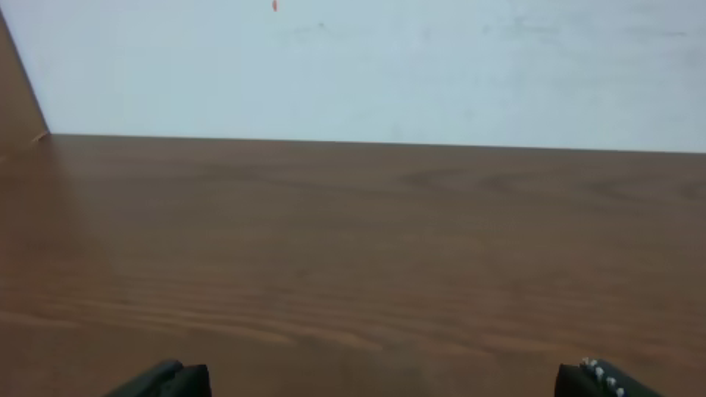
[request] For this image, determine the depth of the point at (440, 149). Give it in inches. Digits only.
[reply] 23.6
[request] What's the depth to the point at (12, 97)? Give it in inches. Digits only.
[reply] 26.0
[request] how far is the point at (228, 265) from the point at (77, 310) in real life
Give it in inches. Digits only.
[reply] 4.5
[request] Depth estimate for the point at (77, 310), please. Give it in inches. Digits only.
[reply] 14.6
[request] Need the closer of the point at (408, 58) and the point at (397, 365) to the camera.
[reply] point at (397, 365)
